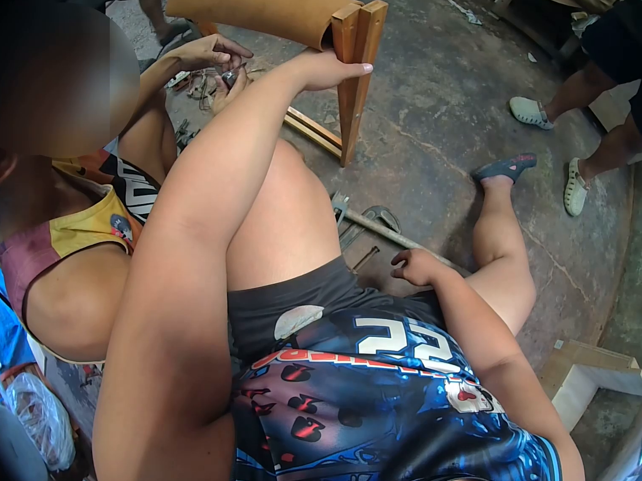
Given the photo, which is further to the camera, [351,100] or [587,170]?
[587,170]

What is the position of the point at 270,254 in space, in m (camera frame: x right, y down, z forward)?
(-0.063, 0.017, 0.316)

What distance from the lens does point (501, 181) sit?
707 millimetres

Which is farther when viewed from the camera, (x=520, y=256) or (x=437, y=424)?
(x=520, y=256)

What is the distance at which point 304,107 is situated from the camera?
0.880 m

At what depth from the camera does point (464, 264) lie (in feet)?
2.512

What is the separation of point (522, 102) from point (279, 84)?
3.665ft

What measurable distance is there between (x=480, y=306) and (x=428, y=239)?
1.362ft

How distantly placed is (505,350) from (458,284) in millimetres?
162

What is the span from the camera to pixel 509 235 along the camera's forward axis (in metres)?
0.559

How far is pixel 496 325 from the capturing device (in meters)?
0.348

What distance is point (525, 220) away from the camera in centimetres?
77.1

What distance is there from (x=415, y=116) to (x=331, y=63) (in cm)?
66.8

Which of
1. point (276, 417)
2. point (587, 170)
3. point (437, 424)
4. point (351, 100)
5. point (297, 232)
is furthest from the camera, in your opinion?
point (587, 170)

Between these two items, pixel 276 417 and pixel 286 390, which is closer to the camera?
pixel 276 417

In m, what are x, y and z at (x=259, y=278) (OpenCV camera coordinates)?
(-0.078, 0.047, 0.321)

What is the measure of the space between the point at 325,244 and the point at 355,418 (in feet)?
0.825

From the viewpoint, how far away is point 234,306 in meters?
0.339

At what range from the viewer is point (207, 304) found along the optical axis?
0.658ft

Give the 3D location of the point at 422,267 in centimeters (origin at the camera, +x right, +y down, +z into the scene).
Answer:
(20.9, 5.5, 50.6)

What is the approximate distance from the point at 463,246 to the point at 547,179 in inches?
22.33

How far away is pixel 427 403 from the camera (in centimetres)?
20.2

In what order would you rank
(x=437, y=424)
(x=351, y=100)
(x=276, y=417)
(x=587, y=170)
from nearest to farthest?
(x=276, y=417)
(x=437, y=424)
(x=351, y=100)
(x=587, y=170)
